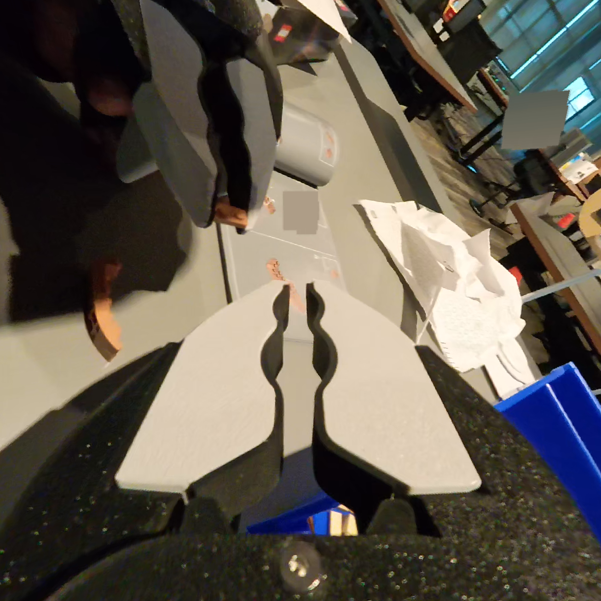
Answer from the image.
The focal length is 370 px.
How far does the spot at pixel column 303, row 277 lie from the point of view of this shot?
Close to 31.0 centimeters.
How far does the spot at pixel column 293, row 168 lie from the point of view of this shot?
Close to 36.1 centimeters.
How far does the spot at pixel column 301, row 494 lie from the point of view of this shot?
Close to 21.1 centimeters.
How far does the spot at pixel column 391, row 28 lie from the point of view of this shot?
Close to 243.8 centimeters.
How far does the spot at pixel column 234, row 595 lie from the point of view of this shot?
Close to 4.6 centimeters.
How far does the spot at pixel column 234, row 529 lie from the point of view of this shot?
Close to 17.9 centimeters.
